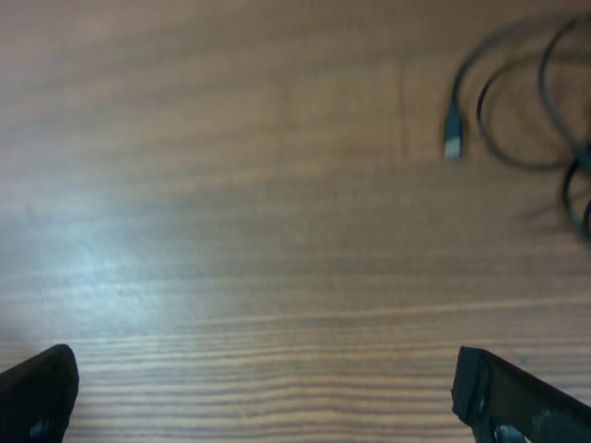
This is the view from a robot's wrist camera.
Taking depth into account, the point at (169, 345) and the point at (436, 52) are 13.7 in apart.
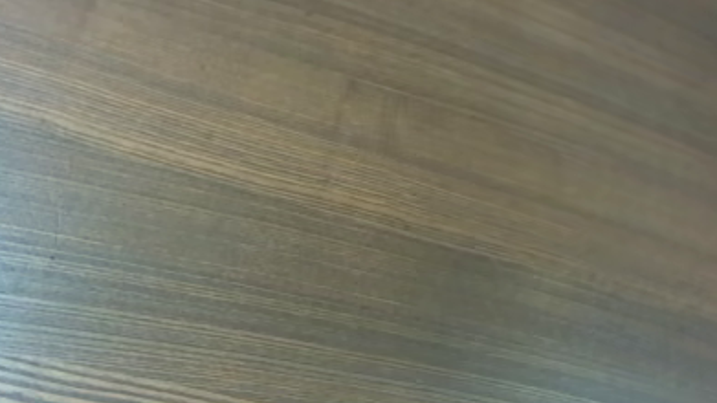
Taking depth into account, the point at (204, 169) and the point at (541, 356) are 9.5 in apart.
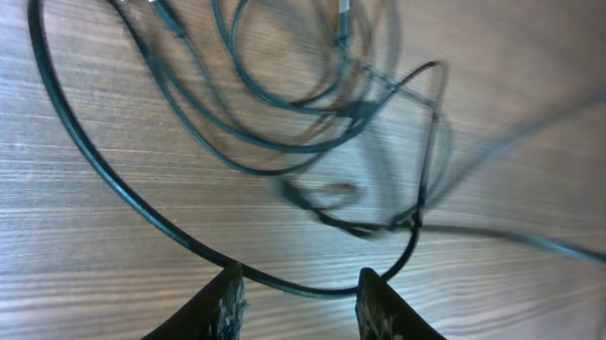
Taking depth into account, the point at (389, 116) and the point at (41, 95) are 9.1 in apart.
